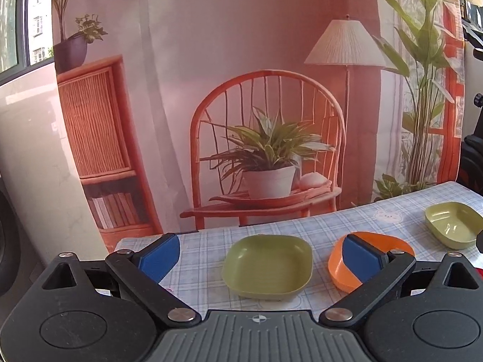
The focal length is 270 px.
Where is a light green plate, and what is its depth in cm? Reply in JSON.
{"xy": [265, 267], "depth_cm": 45.1}
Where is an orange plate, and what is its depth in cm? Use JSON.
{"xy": [343, 278], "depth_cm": 40.3}
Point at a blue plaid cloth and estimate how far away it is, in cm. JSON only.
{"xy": [194, 280], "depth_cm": 43.7}
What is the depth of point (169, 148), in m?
0.640
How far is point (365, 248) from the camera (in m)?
0.116
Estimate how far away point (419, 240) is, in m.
0.465
